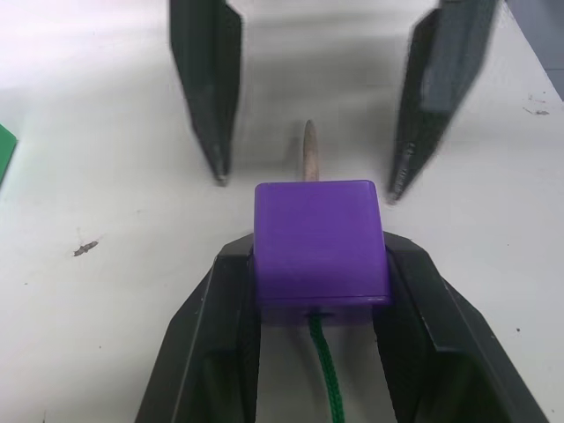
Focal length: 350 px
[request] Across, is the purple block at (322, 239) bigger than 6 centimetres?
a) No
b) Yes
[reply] a
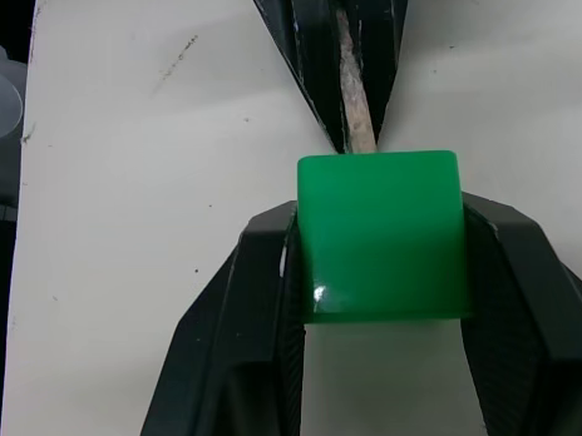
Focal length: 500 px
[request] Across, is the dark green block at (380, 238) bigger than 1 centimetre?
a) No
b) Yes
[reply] b
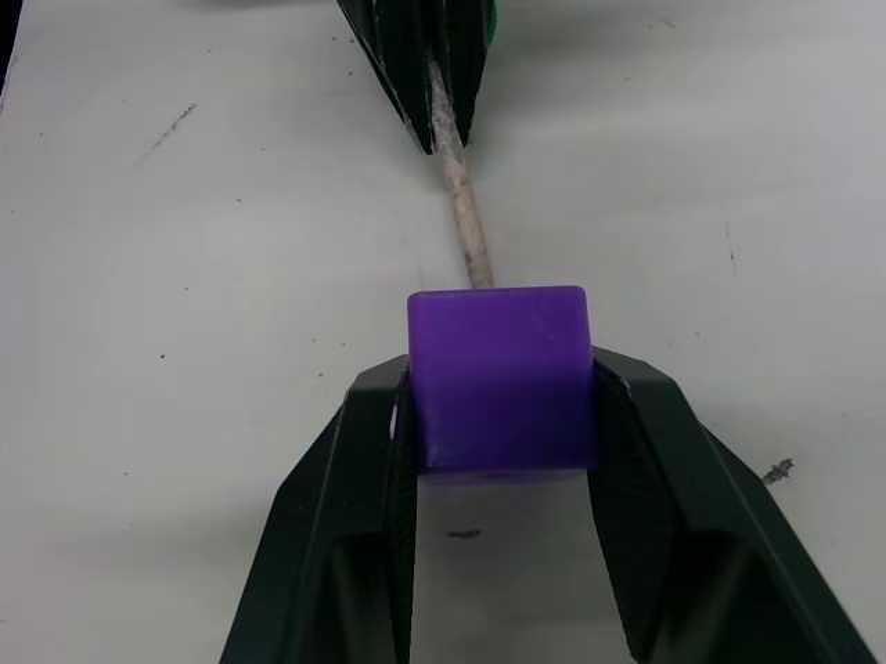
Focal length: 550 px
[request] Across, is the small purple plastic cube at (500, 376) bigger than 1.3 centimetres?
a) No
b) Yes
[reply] b
